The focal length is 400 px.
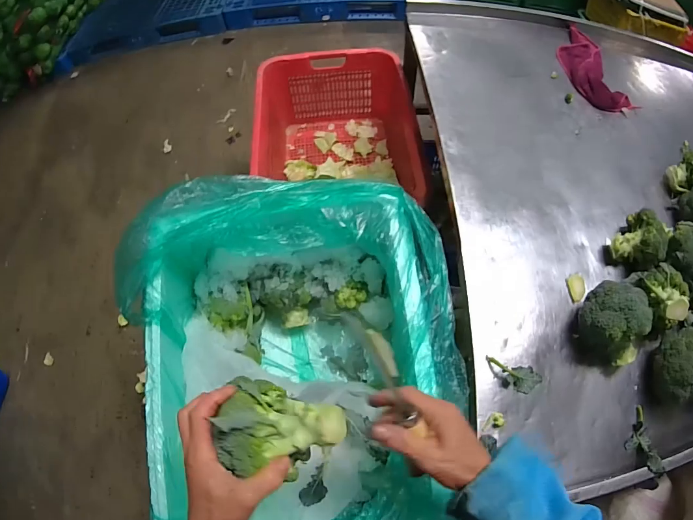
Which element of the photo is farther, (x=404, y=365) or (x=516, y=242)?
(x=516, y=242)

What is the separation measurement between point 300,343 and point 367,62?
0.881m

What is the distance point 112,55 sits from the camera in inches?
76.61

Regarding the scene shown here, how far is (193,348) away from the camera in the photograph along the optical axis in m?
0.584

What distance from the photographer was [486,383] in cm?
54.0

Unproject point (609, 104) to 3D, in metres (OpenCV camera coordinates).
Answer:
(0.615, -0.353, 0.723)

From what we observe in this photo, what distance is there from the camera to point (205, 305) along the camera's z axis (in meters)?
0.680

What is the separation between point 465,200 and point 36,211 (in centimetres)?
191.2

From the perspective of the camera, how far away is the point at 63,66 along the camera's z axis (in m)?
1.976

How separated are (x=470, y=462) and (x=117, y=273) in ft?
1.926

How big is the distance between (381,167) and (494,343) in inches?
31.17

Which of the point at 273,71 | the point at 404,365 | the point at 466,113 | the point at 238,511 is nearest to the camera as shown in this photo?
the point at 238,511

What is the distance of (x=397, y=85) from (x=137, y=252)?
2.698 ft

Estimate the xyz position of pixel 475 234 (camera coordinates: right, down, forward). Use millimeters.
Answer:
(211, -42, 630)

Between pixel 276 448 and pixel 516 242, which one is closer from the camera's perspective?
pixel 276 448

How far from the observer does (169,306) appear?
56.9 cm

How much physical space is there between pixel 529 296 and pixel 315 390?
379 millimetres

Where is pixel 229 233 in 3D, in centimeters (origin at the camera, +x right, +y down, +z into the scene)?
(-17.9, -4.2, 59.6)

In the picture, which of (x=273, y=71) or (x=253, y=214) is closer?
(x=253, y=214)

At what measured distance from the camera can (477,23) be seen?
0.837 meters

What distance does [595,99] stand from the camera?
73.3cm

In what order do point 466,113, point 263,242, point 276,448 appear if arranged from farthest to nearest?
point 466,113, point 263,242, point 276,448

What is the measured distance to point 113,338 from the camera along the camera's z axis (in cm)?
129.0
